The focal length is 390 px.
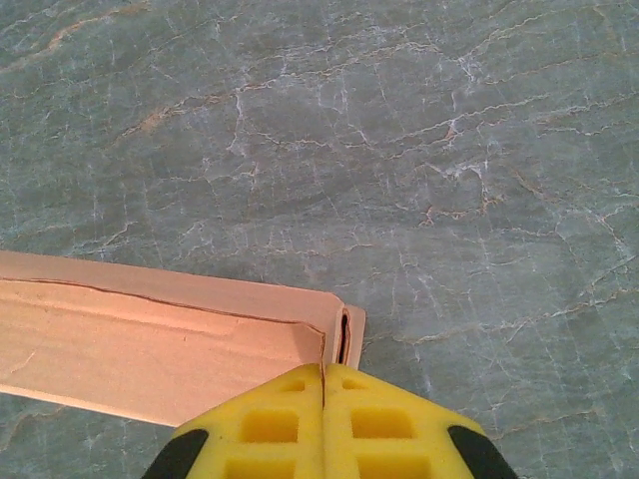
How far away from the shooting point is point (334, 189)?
9.24 inches

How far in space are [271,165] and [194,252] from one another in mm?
71

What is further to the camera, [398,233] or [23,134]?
[23,134]

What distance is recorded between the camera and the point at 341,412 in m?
0.069

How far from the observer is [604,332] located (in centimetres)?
19.7

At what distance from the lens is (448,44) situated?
0.814ft

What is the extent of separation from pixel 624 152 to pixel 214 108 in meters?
0.249

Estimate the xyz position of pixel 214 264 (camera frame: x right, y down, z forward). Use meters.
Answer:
(-0.065, 0.017, 0.233)

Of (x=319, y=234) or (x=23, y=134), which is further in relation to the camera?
(x=23, y=134)

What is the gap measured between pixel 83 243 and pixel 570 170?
0.978 ft

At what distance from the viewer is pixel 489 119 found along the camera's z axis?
0.233 meters

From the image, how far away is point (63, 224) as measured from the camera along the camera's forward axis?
0.253 m

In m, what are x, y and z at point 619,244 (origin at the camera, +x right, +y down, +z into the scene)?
(0.158, 0.005, 0.206)

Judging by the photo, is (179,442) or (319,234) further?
(319,234)

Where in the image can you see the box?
(150, 349)

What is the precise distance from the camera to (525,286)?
208 millimetres

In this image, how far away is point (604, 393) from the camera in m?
0.191

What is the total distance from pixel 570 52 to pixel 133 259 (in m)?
0.297
